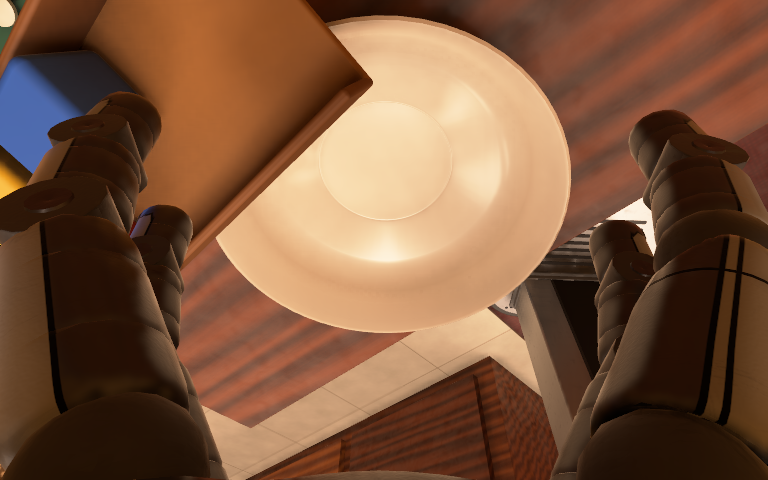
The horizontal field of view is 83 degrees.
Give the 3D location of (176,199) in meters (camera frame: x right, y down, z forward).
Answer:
(-0.122, -0.024, 0.255)

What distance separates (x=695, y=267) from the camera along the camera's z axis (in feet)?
0.21

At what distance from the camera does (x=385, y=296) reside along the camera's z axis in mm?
409

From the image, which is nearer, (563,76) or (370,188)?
(563,76)

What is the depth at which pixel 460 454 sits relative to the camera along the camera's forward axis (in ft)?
4.90

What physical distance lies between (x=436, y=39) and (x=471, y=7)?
60mm

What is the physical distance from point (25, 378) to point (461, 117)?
1.064 ft

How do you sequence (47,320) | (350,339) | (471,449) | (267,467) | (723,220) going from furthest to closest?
(267,467), (471,449), (350,339), (723,220), (47,320)

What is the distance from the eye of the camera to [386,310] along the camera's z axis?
402 millimetres

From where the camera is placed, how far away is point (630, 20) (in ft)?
1.00

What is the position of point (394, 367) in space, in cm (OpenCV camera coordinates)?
(4.2, 51.6, 176.1)

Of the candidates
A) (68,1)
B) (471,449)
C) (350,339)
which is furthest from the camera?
(471,449)

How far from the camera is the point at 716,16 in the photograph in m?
0.30

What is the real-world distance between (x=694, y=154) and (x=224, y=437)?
241.6 cm

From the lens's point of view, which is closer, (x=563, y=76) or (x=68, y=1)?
(x=68, y=1)

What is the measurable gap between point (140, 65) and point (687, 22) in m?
0.35

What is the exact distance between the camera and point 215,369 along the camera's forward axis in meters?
0.57

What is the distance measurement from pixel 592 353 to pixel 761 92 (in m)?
0.71

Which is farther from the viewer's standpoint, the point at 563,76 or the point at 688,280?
the point at 563,76

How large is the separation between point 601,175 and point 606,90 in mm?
77

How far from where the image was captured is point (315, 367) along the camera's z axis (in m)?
0.56

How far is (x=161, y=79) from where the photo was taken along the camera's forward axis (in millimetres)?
224

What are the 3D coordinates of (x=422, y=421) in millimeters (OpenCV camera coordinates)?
(151, 711, 1706)
